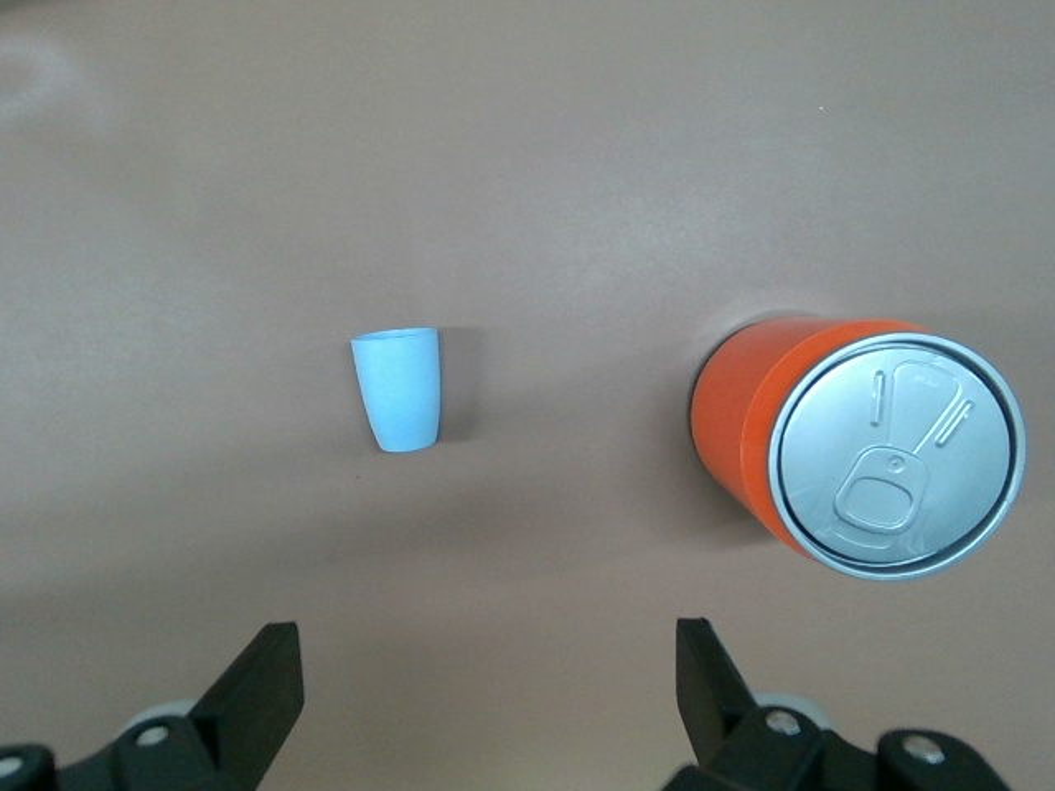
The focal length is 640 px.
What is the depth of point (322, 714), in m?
0.69
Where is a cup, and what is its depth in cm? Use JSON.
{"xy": [398, 361], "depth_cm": 55.6}
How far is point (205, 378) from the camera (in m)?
0.64
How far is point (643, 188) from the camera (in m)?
0.59
